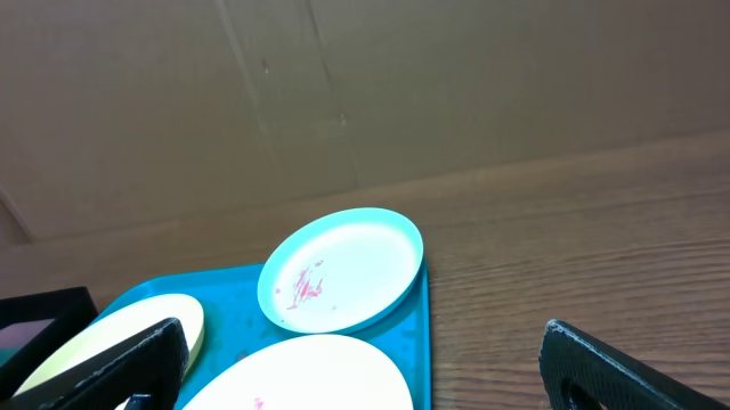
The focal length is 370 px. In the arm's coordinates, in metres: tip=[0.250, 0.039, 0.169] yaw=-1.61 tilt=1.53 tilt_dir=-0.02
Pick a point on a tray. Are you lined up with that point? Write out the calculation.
Tray: at (242, 331)
Spot straight below the gripper: below the image
Offset right in the image ≈ -0.176 m
Offset up in the image ≈ 0.210 m
Image right, in the arm's axes = (cos(yaw), sin(yaw)) = (cos(-1.61), sin(-1.61)) = (-0.039, -0.999)
Image up, in the arm's axes = (-sin(yaw), cos(yaw)) = (0.999, -0.039)
Move = offset right × image right + offset up × image up = -0.176 × (-0.039, -0.999) + 0.210 × (0.999, -0.039) = (0.217, 0.168) m
Goal = tip + move = (0.250, 0.039) + (0.217, 0.168) = (0.467, 0.207) m
Distance to move = √(0.217² + 0.168²) = 0.274 m
Lined up (within 0.02 m)? 0.274 ≥ 0.02, so no
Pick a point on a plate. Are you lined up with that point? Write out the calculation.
Plate: at (340, 269)
Spot straight below the gripper: below the image
Offset right in the image ≈ -0.072 m
Offset up in the image ≈ 0.269 m
Image right, in the arm's axes = (cos(yaw), sin(yaw)) = (cos(-1.61), sin(-1.61)) = (-0.039, -0.999)
Image up, in the arm's axes = (-sin(yaw), cos(yaw)) = (0.999, -0.039)
Move = offset right × image right + offset up × image up = -0.072 × (-0.039, -0.999) + 0.269 × (0.999, -0.039) = (0.272, 0.061) m
Goal = tip + move = (0.250, 0.039) + (0.272, 0.061) = (0.522, 0.100) m
Distance to move = √(0.272² + 0.061²) = 0.279 m
Lined up (within 0.02 m)? 0.279 ≥ 0.02, so no
